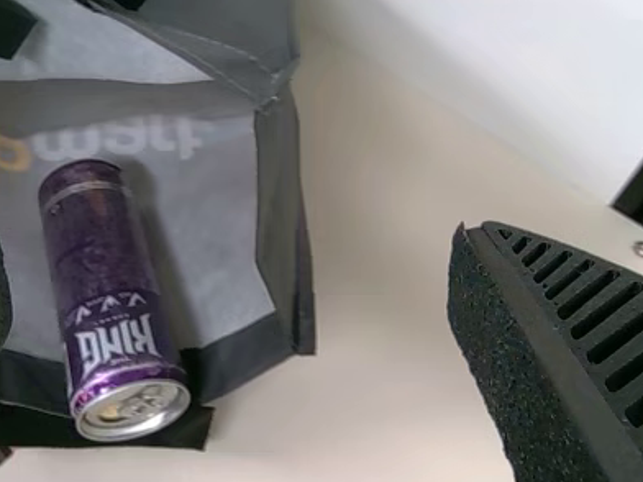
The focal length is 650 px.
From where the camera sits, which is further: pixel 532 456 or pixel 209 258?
pixel 209 258

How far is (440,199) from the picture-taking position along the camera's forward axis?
1.651ft

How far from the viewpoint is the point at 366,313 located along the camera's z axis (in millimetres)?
453

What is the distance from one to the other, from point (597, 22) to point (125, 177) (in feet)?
1.021

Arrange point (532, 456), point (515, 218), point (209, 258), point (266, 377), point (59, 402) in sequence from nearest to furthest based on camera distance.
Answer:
point (532, 456)
point (59, 402)
point (209, 258)
point (266, 377)
point (515, 218)

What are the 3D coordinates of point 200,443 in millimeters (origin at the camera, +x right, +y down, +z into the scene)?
(-75, 125, 401)

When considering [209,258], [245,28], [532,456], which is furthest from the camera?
[209,258]

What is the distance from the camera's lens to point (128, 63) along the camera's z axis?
0.272 metres

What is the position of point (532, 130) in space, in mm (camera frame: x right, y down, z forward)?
(163, -87, 508)

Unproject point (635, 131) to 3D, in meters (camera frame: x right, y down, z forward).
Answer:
(0.213, -0.075, 0.449)

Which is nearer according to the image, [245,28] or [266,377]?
[245,28]

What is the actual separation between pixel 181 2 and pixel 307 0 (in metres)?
0.301

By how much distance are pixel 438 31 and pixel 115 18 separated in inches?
12.48

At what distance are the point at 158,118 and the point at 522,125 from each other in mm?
280

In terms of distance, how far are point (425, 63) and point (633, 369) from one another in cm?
48.2

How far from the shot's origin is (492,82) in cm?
49.9

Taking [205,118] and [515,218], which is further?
[515,218]

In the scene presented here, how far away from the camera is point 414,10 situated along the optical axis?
500 mm

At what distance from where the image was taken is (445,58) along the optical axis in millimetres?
514

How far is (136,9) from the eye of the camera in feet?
0.902

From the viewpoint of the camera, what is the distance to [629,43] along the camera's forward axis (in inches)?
16.01

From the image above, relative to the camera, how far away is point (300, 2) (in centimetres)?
58.1

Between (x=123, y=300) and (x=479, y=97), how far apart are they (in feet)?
1.104
